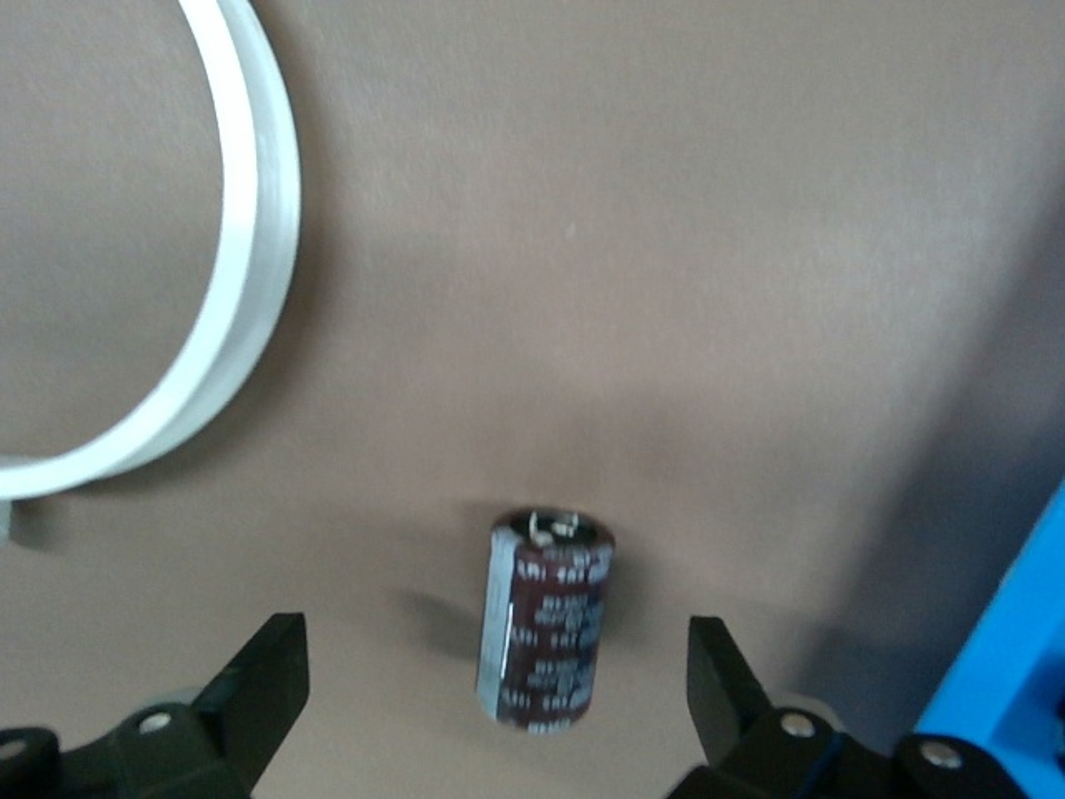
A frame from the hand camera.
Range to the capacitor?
approx. 5.8 inches
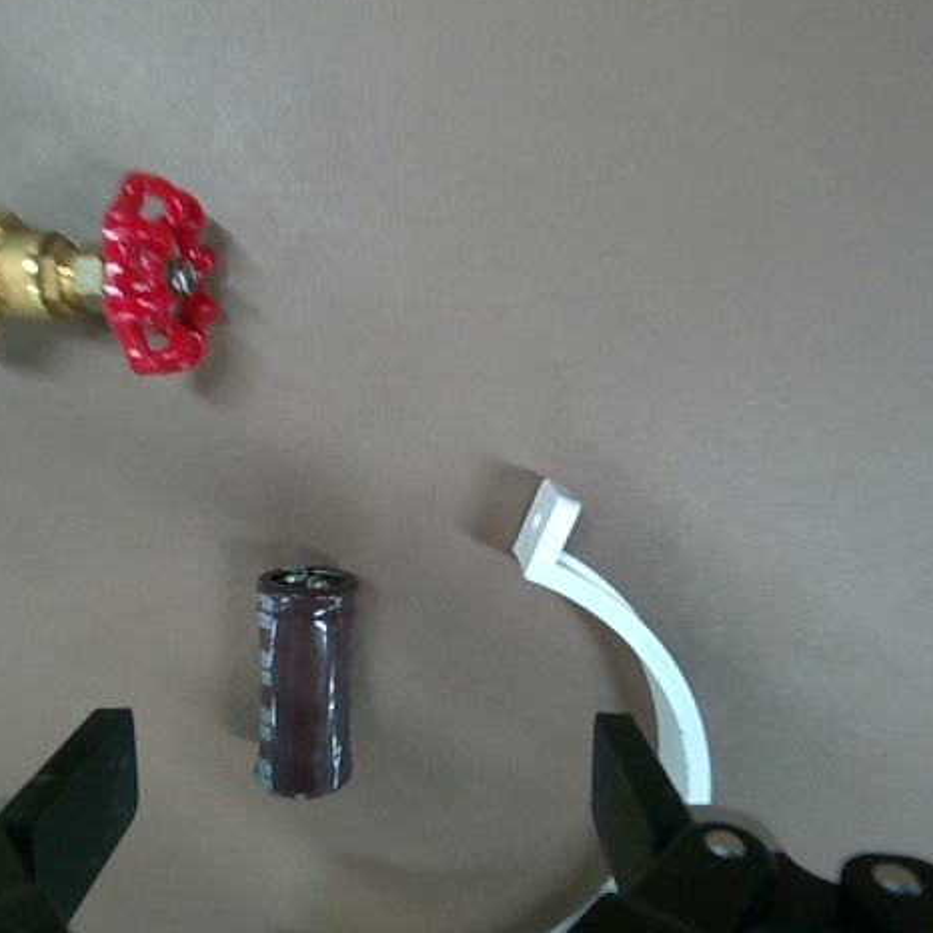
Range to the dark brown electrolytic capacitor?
approx. 8.6 inches
